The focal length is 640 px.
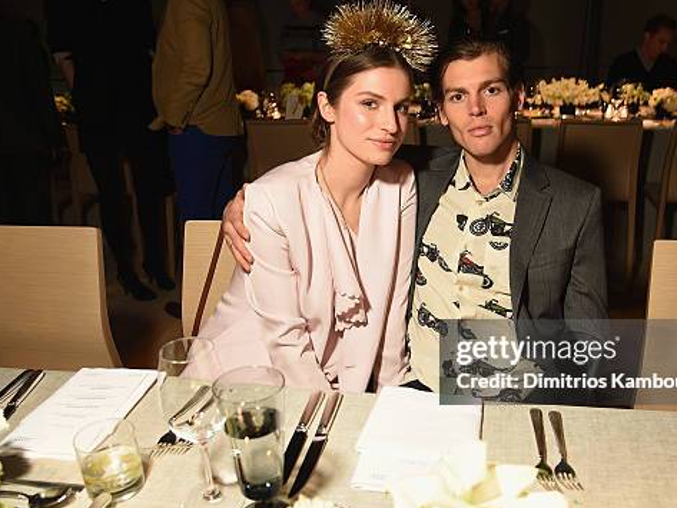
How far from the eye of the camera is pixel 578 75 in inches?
293

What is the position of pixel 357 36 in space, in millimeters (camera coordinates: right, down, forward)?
(49, -571, 1686)

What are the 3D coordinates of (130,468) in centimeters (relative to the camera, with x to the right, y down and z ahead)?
(-35, 36, 108)

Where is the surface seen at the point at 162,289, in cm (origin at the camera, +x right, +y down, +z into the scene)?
(-113, 23, 414)

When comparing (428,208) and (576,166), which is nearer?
(428,208)

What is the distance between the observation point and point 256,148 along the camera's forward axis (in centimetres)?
404

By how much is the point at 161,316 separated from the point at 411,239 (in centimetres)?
228

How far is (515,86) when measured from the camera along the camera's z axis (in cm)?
177

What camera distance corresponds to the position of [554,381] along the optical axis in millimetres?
1904

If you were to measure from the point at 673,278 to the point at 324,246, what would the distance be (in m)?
0.94

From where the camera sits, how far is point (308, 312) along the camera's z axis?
1771 millimetres

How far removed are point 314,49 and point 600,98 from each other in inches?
150

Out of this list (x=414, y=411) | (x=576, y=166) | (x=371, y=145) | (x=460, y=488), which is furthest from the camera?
(x=576, y=166)

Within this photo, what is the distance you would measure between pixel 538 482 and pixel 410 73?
1094 millimetres

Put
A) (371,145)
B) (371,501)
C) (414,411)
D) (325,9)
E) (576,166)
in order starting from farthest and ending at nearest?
(325,9) > (576,166) > (371,145) > (414,411) > (371,501)

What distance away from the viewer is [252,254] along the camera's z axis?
1728 mm

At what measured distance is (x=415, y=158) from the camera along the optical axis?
197 cm

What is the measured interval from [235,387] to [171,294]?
3147 mm

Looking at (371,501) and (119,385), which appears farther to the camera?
(119,385)

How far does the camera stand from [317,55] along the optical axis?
6663 millimetres

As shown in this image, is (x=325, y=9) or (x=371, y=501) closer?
(x=371, y=501)

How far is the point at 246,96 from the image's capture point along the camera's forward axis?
4526 mm

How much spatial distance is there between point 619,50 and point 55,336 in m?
7.15
